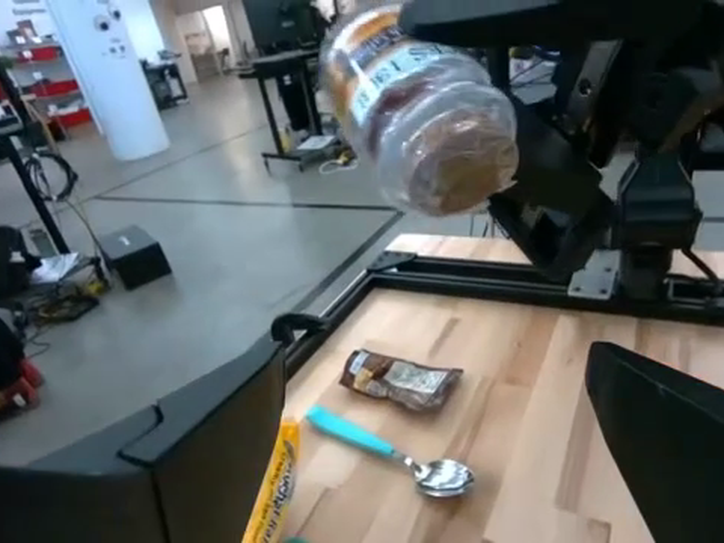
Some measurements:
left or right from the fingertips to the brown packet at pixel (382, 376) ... left
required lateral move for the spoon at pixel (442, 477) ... right
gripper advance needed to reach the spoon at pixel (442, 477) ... 23.2 centimetres
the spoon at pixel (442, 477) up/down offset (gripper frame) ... 24.4 centimetres down
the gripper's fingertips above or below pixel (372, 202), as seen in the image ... below
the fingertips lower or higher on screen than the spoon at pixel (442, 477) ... higher
